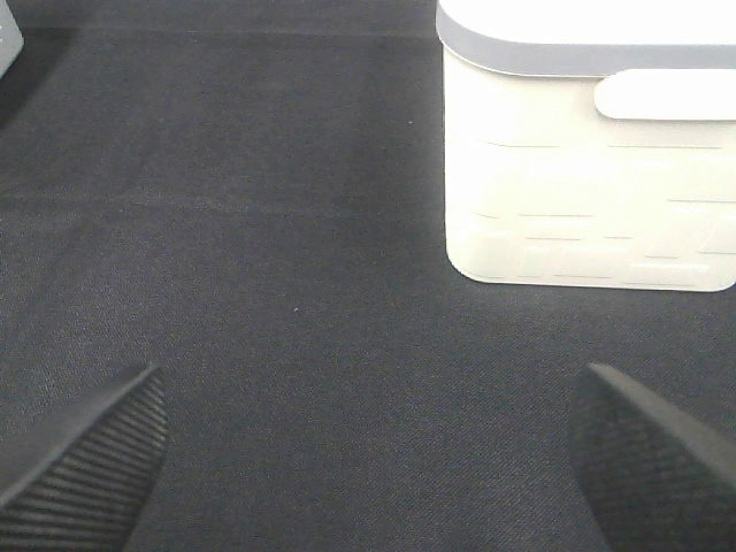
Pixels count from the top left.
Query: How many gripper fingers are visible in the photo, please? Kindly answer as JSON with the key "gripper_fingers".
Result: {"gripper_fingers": 2}
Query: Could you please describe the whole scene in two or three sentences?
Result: A white container with a woven-look pattern and a grey-rimmed lid stands at the upper right on a dark, lightly creased fabric surface. Dark, ridged gripper fingers reach in from the lower corners, and part of a pale object shows at the top left edge. The middle of the surface is mostly clear.
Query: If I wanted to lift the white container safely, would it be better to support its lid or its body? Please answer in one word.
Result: Body
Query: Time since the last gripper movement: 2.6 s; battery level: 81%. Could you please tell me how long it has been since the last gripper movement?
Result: It has been 2.6 s since the last gripper movement.
Query: camera distance: the spot at pixel (648, 56) less than the spot at pixel (462, 150)? True or false?
Result: true
Query: What depth does the camera see the spot at pixel (188, 259) at? A rough figure will do. Spell it out.
Result: four hundred fifty-four millimetres
Query: Guess how far the white bin @ (587, 173) is from the lens. A rough figure will do. Spell it out.
Result: three hundred twenty-six millimetres
